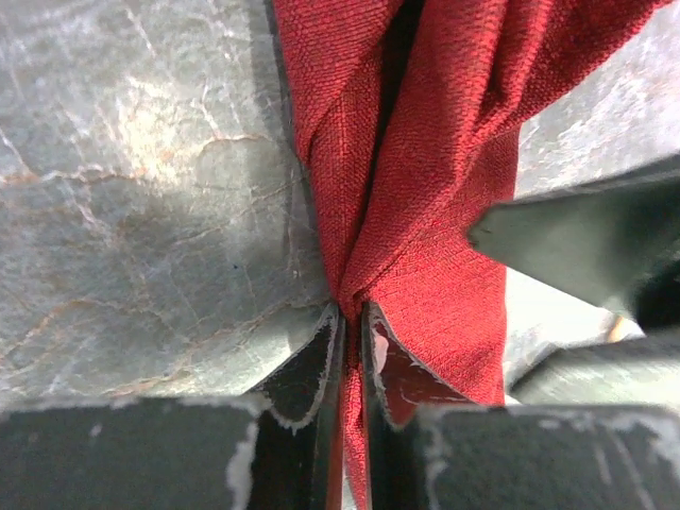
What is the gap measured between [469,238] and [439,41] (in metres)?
0.05

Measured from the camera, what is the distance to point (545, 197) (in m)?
0.12

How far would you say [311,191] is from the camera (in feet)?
0.42

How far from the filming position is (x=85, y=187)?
9.4 cm

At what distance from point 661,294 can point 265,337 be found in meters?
0.13

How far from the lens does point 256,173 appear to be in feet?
0.39

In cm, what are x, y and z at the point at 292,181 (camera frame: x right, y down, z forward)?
(-1.3, -2.0, 12.5)

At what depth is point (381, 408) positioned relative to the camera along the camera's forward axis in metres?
0.07

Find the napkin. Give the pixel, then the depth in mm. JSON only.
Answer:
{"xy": [432, 158], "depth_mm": 117}

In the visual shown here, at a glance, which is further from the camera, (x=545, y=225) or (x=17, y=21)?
(x=545, y=225)

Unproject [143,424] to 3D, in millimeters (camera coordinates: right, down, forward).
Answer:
(-14, 12, 33)

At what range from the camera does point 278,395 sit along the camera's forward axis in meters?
0.08

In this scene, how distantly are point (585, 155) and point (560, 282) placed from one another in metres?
0.12

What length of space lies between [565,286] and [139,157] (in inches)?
4.90

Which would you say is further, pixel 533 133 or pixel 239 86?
pixel 533 133

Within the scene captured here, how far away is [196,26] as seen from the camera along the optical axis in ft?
0.32

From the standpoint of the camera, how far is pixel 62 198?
93 millimetres

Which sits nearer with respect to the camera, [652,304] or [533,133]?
[652,304]
